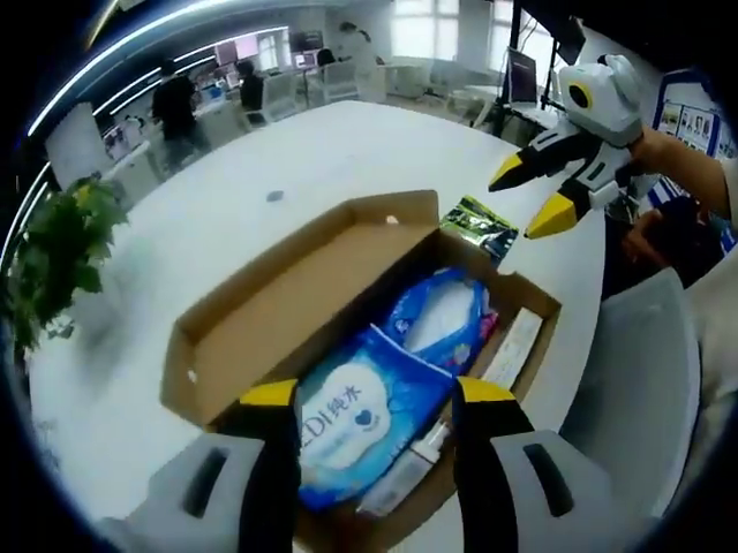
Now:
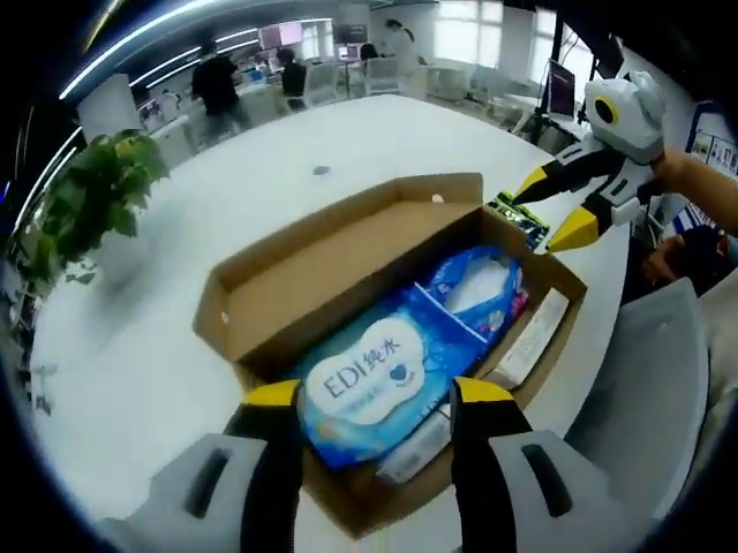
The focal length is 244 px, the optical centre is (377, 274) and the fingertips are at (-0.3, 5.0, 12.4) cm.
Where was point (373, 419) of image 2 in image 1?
[345, 463]
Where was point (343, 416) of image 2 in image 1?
[315, 462]
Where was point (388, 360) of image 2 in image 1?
[351, 406]
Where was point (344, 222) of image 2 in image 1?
[299, 256]
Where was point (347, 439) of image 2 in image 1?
[324, 481]
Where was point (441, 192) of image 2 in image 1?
[395, 213]
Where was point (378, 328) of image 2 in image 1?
[338, 376]
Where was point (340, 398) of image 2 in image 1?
[310, 446]
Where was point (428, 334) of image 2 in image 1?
[390, 376]
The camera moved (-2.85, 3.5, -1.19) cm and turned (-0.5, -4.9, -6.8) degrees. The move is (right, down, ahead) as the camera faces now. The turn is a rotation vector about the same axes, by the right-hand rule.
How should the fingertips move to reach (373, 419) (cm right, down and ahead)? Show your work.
Same point in image 1: (345, 463)
Lens distortion: too large to triangulate
Estimated depth ~ 17.6 cm
Right of the camera ~ -0.4 cm
Down from the camera ~ 12.1 cm
Offset = (right, down, depth) - fingertips = (-0.4, 12.1, 17.6) - (-0.3, 5.0, 12.4) = (-0.1, 7.1, 5.2) cm
Would the fingertips close on that exact spot? no
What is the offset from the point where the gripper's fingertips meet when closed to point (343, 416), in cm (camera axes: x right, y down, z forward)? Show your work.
Same point in image 1: (315, 462)
Lens distortion: too large to triangulate
Estimated depth ~ 17.7 cm
Right of the camera ~ -2.9 cm
Down from the camera ~ 11.9 cm
Offset = (right, down, depth) - fingertips = (-2.9, 11.9, 17.7) - (-0.3, 5.0, 12.4) = (-2.6, 6.9, 5.3) cm
Would the fingertips close on that exact spot? no
